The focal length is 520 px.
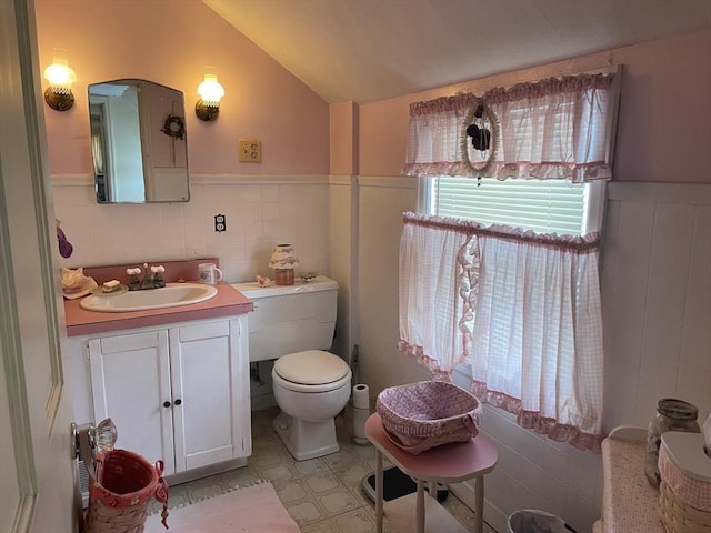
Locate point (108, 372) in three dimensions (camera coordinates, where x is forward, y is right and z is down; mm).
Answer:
(2223, -1047, 449)

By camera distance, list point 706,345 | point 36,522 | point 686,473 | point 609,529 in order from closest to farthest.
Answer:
1. point 36,522
2. point 686,473
3. point 609,529
4. point 706,345

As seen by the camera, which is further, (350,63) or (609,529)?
(350,63)

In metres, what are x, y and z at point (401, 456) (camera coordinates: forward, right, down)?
(1.69, 0.15, 0.61)

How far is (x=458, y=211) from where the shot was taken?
2.30 meters

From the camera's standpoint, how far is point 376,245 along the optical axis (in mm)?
2842

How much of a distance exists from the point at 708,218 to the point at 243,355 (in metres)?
1.94

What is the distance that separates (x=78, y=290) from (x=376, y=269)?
1478 millimetres

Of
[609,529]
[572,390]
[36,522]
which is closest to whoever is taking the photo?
[36,522]

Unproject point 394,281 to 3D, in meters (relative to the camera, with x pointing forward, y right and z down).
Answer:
(2.71, 0.20, 0.08)

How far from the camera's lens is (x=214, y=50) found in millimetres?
2766

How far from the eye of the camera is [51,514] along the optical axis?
67 centimetres

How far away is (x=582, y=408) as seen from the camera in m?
1.68

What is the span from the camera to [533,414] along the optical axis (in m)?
1.82

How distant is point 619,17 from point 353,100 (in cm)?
162

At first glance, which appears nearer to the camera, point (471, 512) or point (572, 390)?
point (572, 390)

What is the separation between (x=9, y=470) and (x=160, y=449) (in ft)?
6.76

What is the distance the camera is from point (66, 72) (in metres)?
2.38

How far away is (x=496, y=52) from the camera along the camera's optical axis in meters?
1.86

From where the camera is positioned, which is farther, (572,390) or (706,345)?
(572,390)

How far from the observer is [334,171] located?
123 inches

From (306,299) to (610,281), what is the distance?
1.71 m

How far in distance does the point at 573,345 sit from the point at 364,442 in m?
1.51
